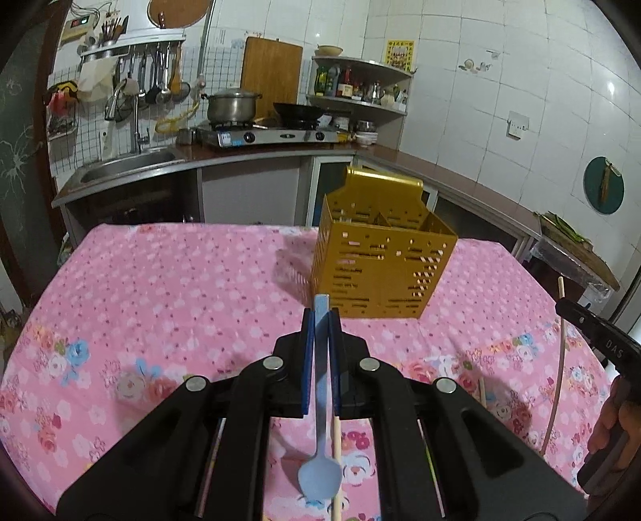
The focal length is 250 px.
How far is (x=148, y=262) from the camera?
0.318m

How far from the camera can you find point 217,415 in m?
0.057

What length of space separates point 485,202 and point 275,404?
1186 millimetres

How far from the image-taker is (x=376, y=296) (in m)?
0.288

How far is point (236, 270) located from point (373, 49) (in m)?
2.178

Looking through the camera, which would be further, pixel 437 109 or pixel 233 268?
pixel 437 109

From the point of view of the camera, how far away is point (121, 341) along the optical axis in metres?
0.199

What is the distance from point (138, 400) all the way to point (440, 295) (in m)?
0.426

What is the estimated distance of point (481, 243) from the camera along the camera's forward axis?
56.0cm

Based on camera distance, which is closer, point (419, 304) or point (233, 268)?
point (419, 304)

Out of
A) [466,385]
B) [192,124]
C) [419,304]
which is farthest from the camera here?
[192,124]

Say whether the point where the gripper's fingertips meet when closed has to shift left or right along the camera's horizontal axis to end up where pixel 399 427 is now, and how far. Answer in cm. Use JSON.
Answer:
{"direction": "right", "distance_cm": 1.9}

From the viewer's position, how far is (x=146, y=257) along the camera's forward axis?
0.325 m

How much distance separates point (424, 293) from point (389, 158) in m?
1.230

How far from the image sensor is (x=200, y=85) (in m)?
0.992

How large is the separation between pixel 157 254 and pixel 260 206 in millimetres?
900

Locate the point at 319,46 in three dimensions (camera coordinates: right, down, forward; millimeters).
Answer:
(-6, -1494, 1304)

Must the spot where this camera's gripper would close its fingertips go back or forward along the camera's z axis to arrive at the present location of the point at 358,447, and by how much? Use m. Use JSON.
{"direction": "forward", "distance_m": 0.039}

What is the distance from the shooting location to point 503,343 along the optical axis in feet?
0.934

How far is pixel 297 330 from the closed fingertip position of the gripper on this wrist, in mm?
152

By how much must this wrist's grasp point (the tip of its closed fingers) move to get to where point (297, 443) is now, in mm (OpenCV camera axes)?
(-20, 126, 37)

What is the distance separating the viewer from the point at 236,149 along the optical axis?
0.976 metres

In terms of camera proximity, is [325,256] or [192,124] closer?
[325,256]

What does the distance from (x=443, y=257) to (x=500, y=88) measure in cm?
162.5

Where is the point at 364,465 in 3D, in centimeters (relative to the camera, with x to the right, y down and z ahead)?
(3.8, 18.1, 15.4)

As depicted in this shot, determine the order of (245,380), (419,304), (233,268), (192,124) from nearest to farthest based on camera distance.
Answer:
1. (245,380)
2. (419,304)
3. (233,268)
4. (192,124)

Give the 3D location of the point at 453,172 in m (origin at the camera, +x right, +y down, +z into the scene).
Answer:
(0.891, -0.556, 1.424)
